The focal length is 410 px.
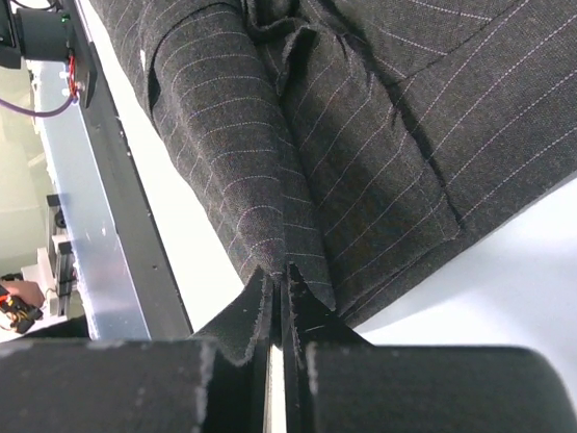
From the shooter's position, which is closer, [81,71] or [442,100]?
[442,100]

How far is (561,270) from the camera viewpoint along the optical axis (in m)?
0.121

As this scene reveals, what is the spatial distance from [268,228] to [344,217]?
0.130 feet

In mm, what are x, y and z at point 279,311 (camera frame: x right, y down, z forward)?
(-2, 23, 100)

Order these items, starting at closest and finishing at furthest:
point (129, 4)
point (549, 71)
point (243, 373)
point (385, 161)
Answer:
point (243, 373) < point (549, 71) < point (385, 161) < point (129, 4)

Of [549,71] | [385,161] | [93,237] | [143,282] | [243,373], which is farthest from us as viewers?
[93,237]

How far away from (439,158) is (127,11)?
0.181 m

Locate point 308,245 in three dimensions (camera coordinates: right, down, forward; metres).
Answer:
(0.008, 0.011, 0.162)

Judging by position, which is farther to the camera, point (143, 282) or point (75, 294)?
point (75, 294)

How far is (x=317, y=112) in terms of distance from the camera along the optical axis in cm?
17.5

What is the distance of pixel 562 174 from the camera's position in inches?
4.41

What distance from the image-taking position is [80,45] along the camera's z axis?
0.517m

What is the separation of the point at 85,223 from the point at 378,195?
2.193ft

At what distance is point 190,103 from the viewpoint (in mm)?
169

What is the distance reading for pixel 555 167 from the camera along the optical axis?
11.3 cm

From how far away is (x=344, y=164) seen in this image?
16.9 centimetres

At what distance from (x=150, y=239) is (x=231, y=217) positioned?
0.966ft

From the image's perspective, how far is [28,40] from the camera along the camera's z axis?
0.505m

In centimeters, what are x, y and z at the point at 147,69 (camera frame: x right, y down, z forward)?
(-6.8, -7.1, 19.5)

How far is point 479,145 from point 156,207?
1.110ft

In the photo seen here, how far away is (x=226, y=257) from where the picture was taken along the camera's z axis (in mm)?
296

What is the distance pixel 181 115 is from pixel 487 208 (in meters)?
0.125

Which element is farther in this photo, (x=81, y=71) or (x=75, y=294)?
(x=75, y=294)
